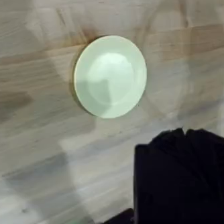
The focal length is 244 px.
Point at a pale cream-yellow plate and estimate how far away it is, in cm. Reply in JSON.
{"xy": [110, 76], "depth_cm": 34.5}
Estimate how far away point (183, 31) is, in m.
0.401
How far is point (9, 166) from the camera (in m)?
0.304
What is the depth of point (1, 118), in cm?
28.5
